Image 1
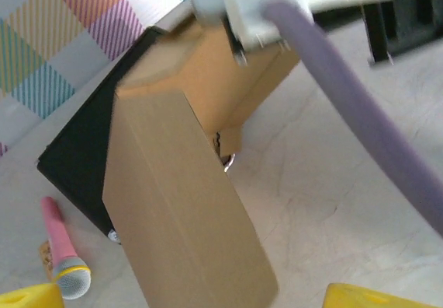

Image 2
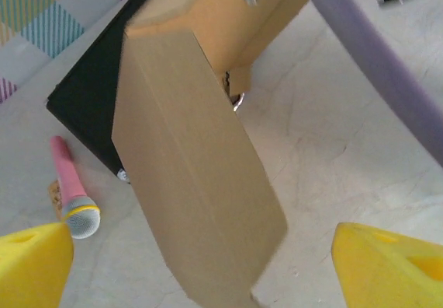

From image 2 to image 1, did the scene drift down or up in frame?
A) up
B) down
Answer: B
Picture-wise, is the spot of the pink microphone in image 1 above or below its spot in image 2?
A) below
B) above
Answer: A
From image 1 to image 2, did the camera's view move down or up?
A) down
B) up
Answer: A
